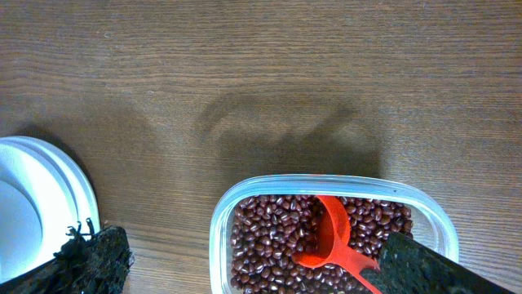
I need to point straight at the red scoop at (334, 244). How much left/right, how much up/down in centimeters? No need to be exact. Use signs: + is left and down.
-5, 7
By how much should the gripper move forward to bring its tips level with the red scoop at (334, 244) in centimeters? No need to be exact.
7
